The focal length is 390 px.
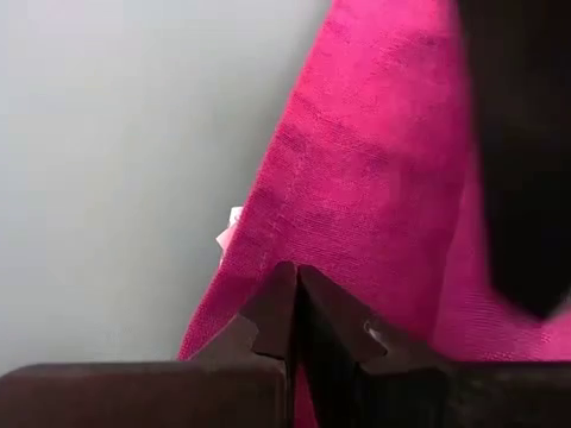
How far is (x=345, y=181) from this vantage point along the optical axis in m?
0.122

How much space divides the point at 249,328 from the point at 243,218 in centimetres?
4.9

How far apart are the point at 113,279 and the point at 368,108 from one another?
9.6 centimetres

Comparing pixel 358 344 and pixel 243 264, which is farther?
pixel 243 264

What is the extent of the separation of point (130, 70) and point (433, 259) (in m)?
0.111

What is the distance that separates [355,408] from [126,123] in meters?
0.098

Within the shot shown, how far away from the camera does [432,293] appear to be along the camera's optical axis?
0.390 feet

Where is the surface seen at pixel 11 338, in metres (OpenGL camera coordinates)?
(-0.072, -0.033, -0.095)

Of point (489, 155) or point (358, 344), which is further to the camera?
point (489, 155)

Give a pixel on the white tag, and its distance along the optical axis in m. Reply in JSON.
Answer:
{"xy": [231, 226], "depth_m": 0.115}

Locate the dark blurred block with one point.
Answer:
(541, 155)

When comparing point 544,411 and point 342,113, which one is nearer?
point 544,411

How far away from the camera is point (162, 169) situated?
11.4cm

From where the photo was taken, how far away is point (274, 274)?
101mm

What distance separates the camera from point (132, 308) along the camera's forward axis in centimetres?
10.3

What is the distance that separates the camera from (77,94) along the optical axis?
0.111 metres

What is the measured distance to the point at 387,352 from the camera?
0.061 m

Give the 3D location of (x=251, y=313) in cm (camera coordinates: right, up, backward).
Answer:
(-0.7, -1.9, -7.5)

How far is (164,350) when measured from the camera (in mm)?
105
